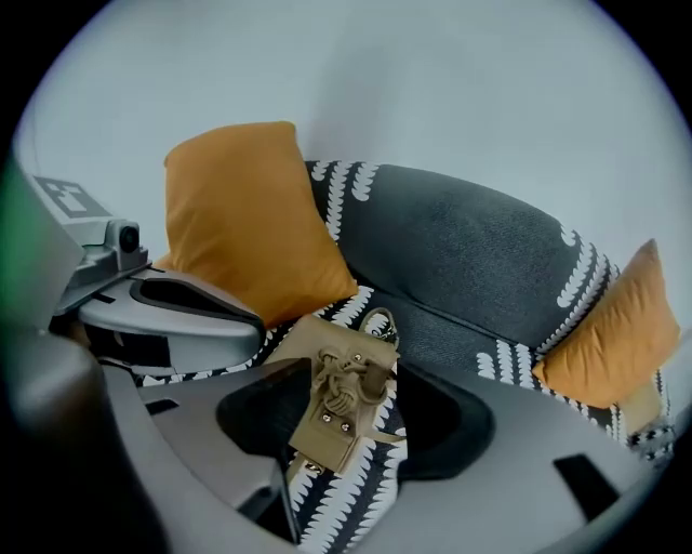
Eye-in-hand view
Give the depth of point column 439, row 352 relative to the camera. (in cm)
Approximately 34.5cm.
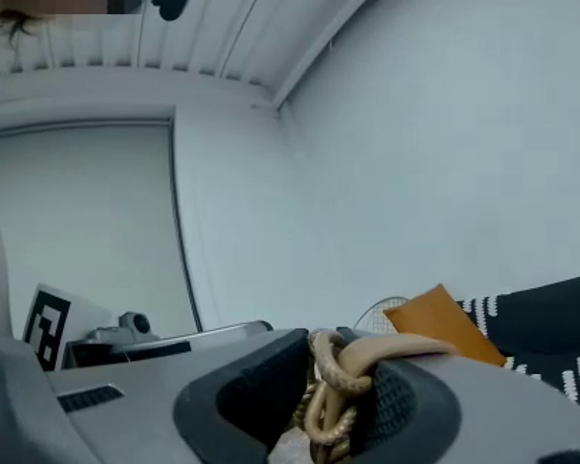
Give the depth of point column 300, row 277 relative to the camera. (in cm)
Approximately 189.7cm.
